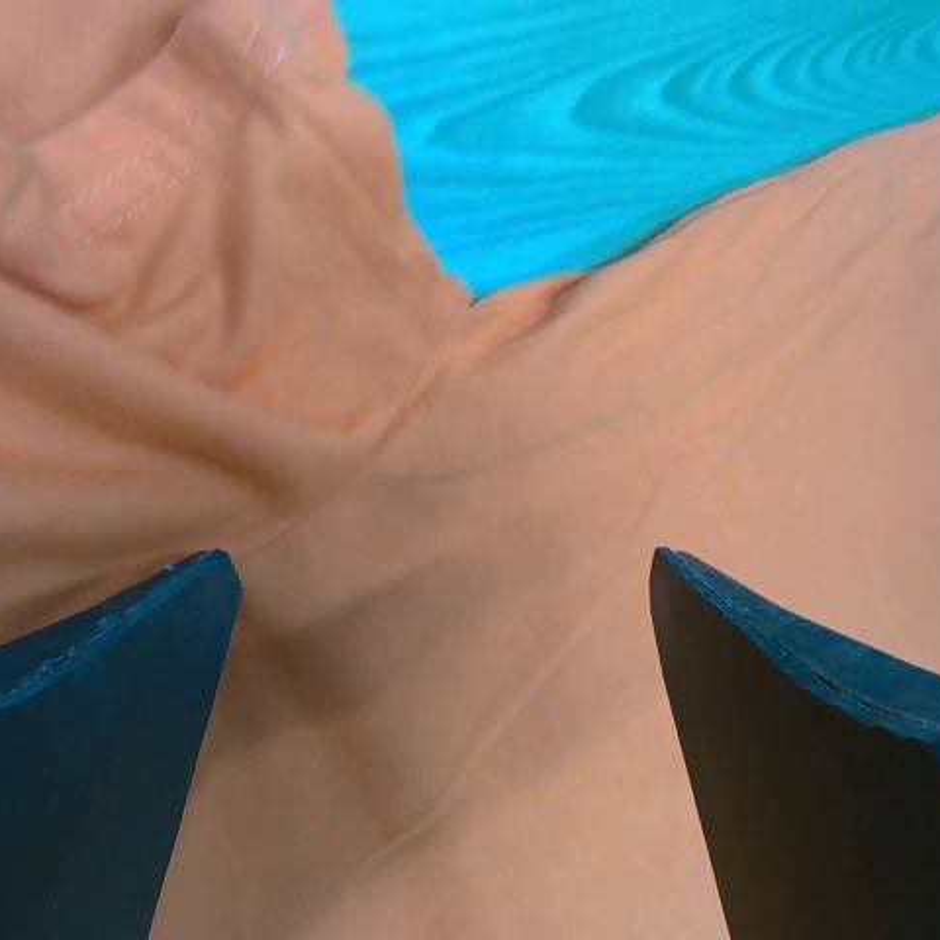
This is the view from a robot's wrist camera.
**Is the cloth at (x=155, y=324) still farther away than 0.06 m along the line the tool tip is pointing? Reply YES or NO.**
NO

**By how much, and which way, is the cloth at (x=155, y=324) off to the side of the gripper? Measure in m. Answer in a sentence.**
The lateral offset of the cloth at (x=155, y=324) from the gripper fingertips is 0.055 m left.

